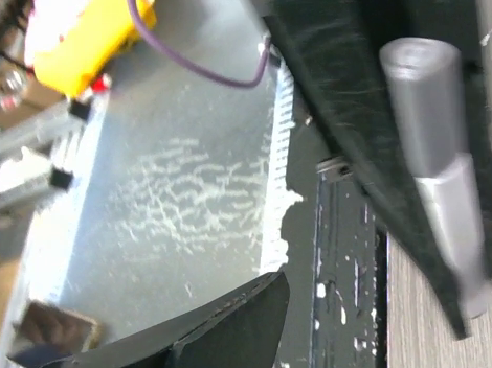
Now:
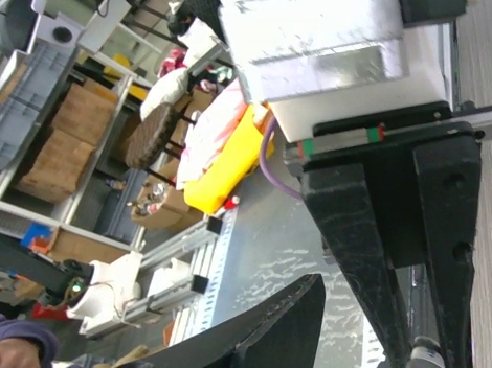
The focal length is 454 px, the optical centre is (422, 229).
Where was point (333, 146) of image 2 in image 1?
moved
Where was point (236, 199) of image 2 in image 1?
[107, 80]
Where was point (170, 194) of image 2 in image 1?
[30, 88]
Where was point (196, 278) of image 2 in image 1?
[56, 172]
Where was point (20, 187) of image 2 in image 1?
out of view
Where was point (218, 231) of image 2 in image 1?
[84, 118]
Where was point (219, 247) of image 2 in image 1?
[87, 137]
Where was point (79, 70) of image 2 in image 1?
out of view
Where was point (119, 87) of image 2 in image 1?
out of view
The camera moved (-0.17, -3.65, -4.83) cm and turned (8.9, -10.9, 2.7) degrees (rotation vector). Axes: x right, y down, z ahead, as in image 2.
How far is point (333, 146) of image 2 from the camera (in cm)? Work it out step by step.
Match in image 1: it moved, so can't triangulate
Estimated depth ~ 15.1 cm
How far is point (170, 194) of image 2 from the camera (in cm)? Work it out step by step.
Match in image 1: (30, 88)
Lens distortion: too large to triangulate
Estimated depth ~ 261.4 cm
